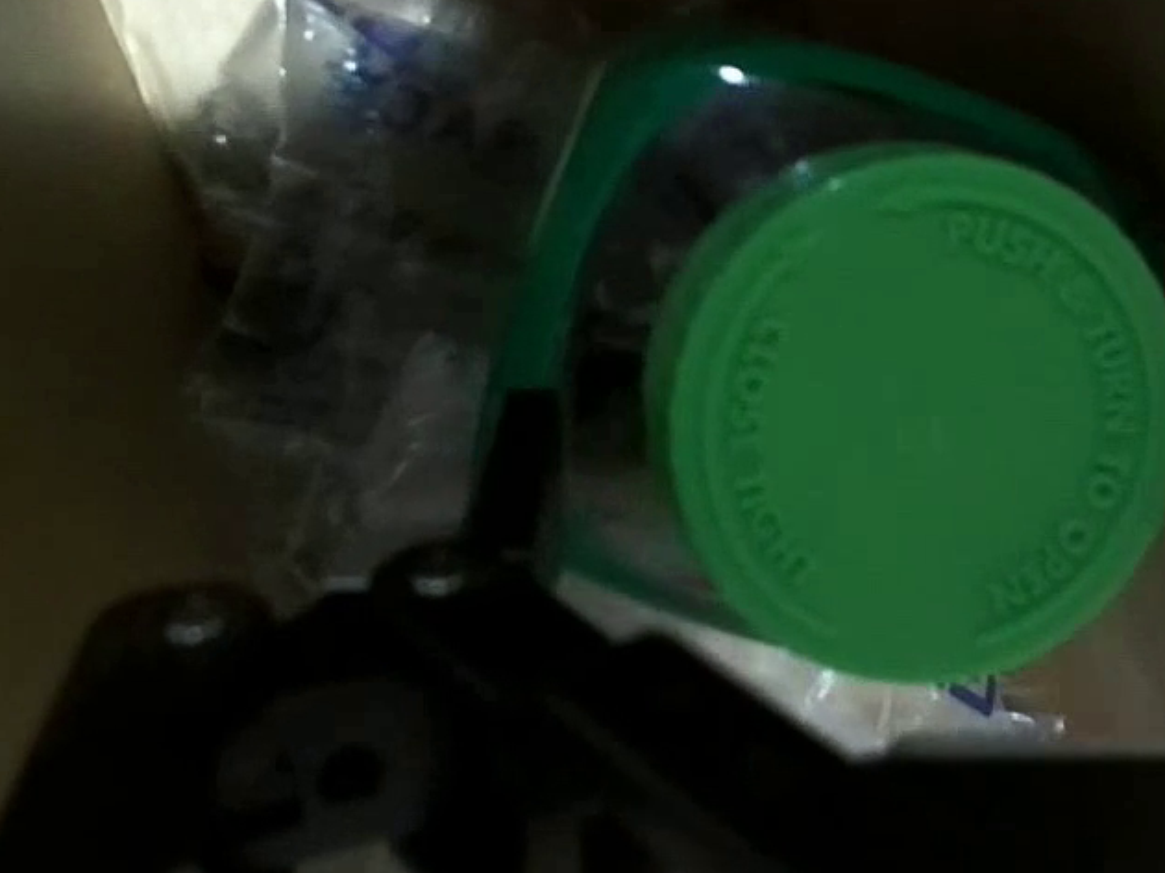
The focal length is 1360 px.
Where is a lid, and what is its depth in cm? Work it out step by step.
Pixel: (919, 368)
Opposite edges: (861, 674), (965, 153)
Size in the image = √((965 − 861)² + (674 − 153)²) = 531 px
Real size ≈ 5.6 cm
Distance from the camera = focal length × real size / size in the image = 1360 × 5.6 / 531 = 14.3 cm
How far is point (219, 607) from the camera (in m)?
0.108
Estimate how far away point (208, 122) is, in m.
0.330
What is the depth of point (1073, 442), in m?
0.144
